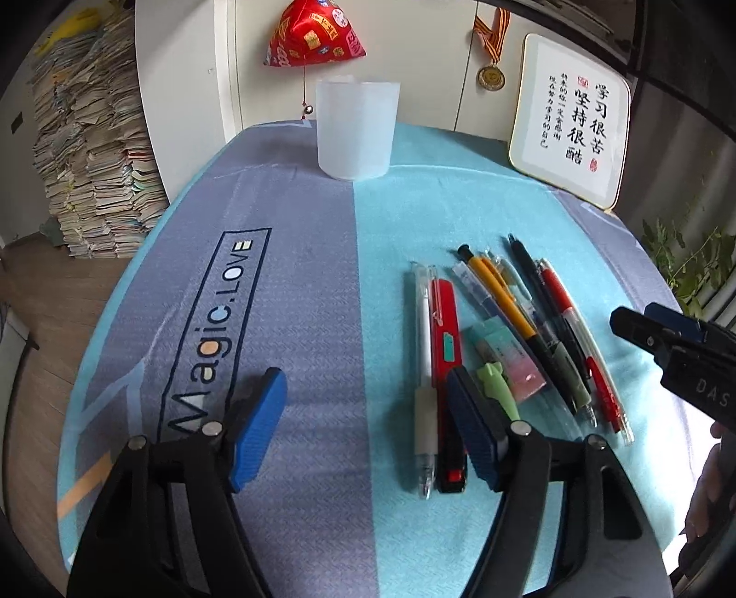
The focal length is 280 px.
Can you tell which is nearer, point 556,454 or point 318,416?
point 556,454

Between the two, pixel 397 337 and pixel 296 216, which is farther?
pixel 296 216

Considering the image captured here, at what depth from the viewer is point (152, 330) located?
130 mm

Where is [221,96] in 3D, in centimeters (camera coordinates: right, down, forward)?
(-32.6, -44.7, 43.5)

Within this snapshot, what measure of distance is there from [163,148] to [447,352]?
0.786 meters

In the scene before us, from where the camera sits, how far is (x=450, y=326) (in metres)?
0.144

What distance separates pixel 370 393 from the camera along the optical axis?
0.407 feet

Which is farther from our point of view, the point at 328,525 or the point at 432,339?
the point at 432,339

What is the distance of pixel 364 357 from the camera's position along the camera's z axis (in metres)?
0.136

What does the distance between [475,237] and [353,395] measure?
0.155 m

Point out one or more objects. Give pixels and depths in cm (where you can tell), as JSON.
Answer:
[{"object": "frosted cup", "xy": [356, 129], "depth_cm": 21.0}, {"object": "pastel eraser", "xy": [511, 363], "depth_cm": 12.7}, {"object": "red pen", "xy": [448, 331], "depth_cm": 14.2}, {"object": "red hanging ornament", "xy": [313, 36]}, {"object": "framed calligraphy plaque", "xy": [571, 120], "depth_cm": 25.6}, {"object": "yellow pen", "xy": [501, 294], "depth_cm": 16.0}]

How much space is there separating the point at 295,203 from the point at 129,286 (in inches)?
5.80

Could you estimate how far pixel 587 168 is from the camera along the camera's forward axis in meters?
0.278

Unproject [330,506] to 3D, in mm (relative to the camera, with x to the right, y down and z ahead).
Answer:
(-16, 83, 90)

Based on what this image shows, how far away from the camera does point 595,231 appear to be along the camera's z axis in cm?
24.9

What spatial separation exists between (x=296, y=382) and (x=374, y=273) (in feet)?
0.270

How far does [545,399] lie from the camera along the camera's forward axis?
123 millimetres

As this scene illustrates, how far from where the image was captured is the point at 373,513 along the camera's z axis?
0.295 feet
